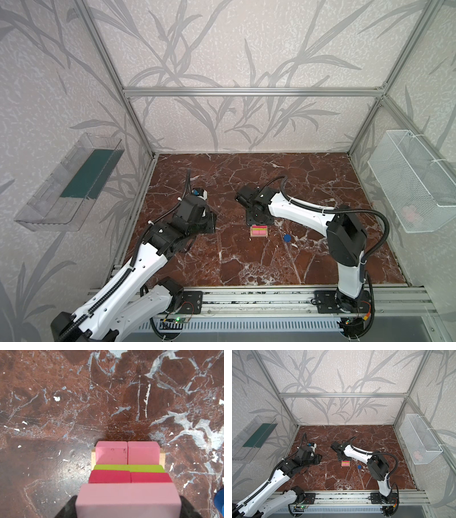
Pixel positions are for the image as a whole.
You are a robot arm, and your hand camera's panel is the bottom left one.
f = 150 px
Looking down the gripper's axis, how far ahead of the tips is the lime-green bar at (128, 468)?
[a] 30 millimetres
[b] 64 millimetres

[a] 30 millimetres

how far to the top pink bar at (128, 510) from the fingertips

10 millimetres.

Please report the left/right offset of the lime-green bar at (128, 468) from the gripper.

Right by 3 millimetres.

